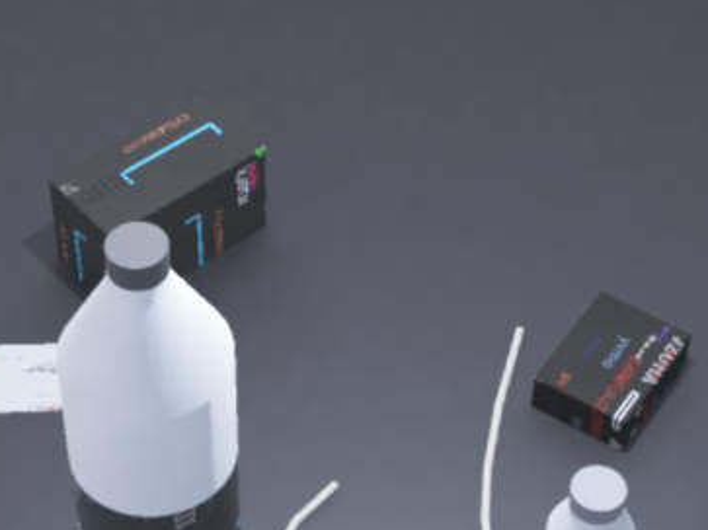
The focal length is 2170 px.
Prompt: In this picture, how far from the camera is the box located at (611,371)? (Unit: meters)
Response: 1.34

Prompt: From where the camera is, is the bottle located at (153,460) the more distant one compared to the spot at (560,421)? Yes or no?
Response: no

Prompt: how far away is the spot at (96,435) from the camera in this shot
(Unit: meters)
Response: 1.06

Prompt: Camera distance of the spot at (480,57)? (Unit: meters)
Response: 1.57

